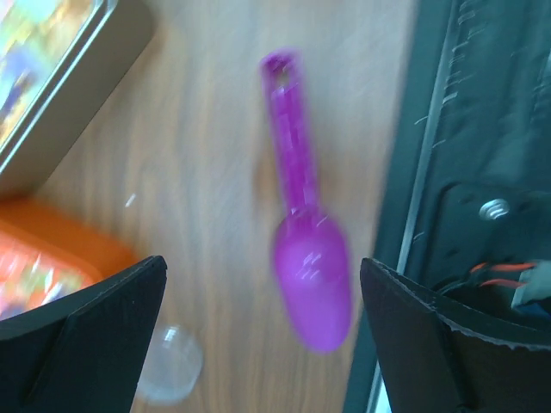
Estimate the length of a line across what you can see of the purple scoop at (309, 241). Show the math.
Physical size ~ 22.0 cm
Opposite edges: (298, 61), (316, 351)
Size in pixels = sqrt((316 - 298)**2 + (351 - 61)**2) = 291 px
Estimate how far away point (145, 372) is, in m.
0.303
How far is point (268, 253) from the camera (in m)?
0.268
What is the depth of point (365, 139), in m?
0.243
